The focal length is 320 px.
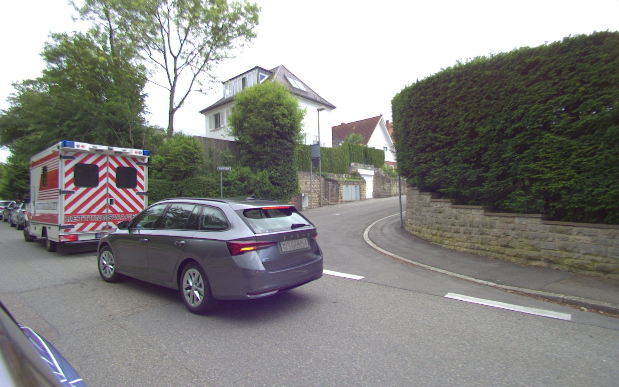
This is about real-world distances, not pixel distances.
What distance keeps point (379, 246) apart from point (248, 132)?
12604 mm

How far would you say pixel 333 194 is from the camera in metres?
23.8

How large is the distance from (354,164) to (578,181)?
2312cm

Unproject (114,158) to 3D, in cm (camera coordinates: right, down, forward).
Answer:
(-532, -92, 900)

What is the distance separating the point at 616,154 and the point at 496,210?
8.41 feet

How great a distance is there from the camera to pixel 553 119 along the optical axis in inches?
230

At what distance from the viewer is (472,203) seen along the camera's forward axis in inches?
323

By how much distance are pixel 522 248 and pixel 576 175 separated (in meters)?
1.63

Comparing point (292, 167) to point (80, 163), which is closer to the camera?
point (80, 163)

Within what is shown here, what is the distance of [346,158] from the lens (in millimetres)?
27474

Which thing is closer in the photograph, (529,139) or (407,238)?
(529,139)

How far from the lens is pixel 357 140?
34.0 meters

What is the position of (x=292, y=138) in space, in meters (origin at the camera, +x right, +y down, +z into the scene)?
(-0.74, -3.11, 19.01)

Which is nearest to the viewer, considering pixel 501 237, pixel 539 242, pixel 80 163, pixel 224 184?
pixel 539 242

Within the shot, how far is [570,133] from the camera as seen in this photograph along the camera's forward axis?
18.6 feet

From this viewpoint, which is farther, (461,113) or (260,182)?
(260,182)

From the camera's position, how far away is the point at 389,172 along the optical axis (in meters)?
31.3

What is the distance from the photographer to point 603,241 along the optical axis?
5273mm

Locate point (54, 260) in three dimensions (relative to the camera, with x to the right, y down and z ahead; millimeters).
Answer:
(-6121, 1619, 7869)

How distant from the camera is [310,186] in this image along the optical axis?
20.6 m

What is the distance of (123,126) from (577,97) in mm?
20306

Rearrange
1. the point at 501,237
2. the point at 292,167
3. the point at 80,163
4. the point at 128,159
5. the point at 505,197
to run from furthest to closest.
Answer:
the point at 292,167, the point at 128,159, the point at 80,163, the point at 505,197, the point at 501,237

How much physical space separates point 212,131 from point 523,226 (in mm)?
27179
